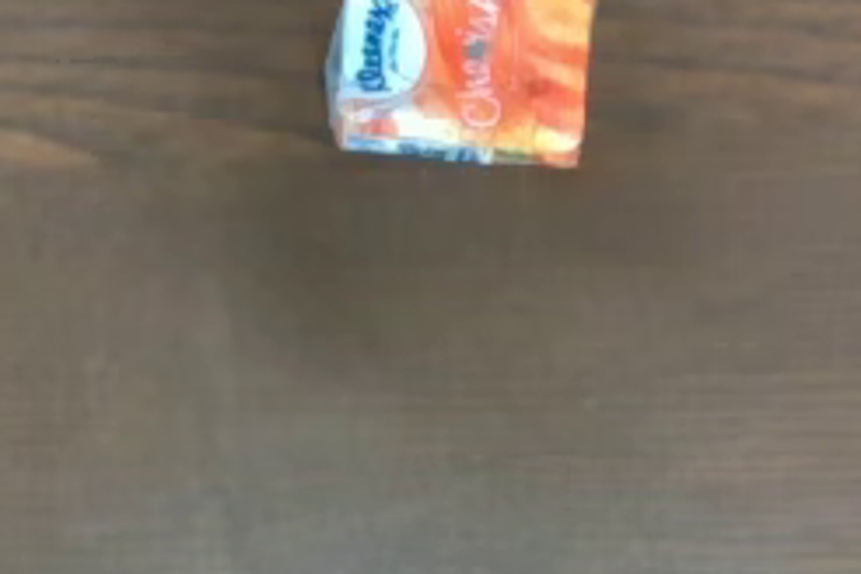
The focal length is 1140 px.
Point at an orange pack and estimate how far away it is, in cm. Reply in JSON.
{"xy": [463, 33], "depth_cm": 32.8}
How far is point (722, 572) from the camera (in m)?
0.333
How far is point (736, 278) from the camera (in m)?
0.343
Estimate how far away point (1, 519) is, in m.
0.346
